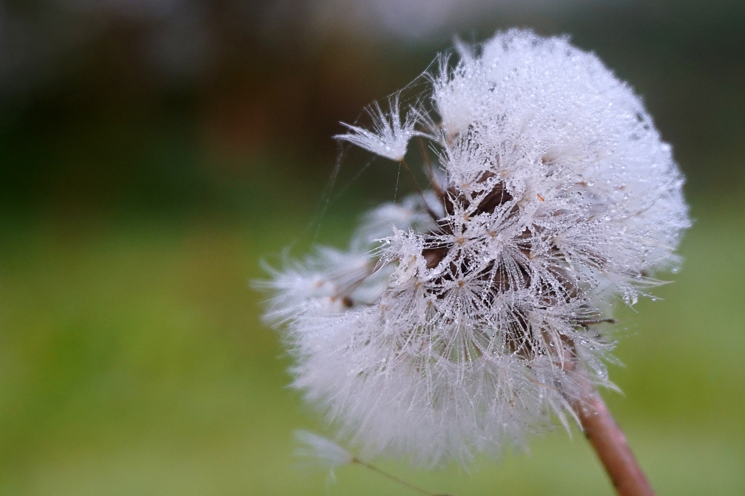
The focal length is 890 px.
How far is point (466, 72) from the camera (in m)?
0.082
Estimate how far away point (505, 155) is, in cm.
7.9
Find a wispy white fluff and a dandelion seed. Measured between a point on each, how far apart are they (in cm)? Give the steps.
Wispy white fluff: at (488, 259), depth ≈ 7.6 cm
Dandelion seed: at (384, 132), depth ≈ 8.2 cm
Offset across the image ≈ 1.4 cm
Depth offset = 8.2 - 7.6 = 0.6 cm
Total distance = √(offset across the image² + depth offset²) = √(1.4² + 0.6²) = 1.5 cm
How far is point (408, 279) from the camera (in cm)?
7.8
